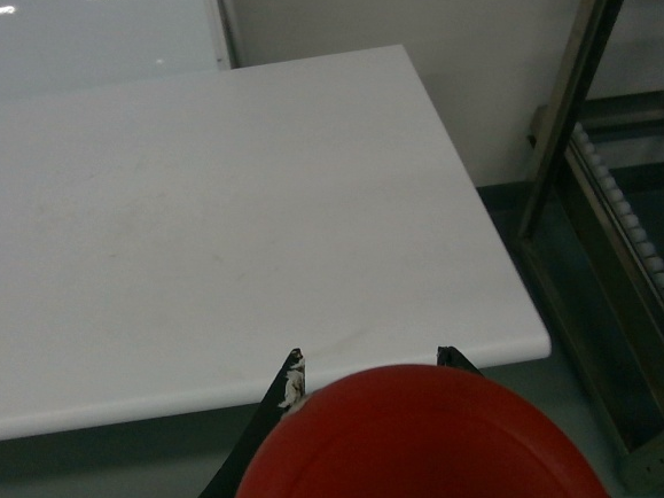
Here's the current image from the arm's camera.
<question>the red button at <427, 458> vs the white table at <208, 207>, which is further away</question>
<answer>the white table</answer>
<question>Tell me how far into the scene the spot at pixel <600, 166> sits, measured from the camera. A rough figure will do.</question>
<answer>about 41 in</answer>
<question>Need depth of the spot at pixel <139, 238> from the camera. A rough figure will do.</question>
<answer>about 18 in</answer>
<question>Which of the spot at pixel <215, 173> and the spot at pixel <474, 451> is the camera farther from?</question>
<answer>the spot at pixel <215, 173></answer>
